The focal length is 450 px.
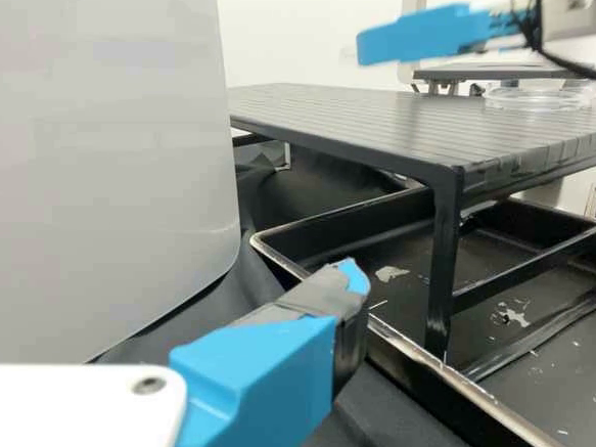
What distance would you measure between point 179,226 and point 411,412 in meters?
0.225

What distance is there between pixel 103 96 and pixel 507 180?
255mm

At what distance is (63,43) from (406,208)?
0.399 m

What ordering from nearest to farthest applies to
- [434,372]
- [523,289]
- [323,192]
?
[434,372]
[523,289]
[323,192]

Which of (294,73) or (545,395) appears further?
(294,73)

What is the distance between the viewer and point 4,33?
0.246 m

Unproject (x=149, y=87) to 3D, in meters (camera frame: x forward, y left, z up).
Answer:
(0.331, 0.107, 0.099)

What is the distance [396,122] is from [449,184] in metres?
0.150

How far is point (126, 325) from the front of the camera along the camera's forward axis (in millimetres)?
354

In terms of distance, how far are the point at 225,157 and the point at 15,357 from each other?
0.222 meters

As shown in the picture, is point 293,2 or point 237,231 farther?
point 293,2

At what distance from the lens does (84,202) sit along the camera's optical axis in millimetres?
305

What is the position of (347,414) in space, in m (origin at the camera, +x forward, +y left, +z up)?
(0.286, -0.030, -0.119)

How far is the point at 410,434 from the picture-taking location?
0.271 metres

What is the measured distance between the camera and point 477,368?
1.042 feet

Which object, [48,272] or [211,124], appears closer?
[48,272]

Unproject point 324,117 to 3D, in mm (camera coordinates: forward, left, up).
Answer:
(422, -24, 98)

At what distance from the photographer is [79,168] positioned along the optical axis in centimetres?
29.7

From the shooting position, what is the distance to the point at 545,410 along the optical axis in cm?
28.8

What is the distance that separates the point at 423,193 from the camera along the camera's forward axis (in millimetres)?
565

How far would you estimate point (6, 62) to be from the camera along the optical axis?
0.250 m

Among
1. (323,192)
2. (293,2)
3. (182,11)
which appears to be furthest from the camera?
(293,2)

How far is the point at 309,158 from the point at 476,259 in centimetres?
45.9
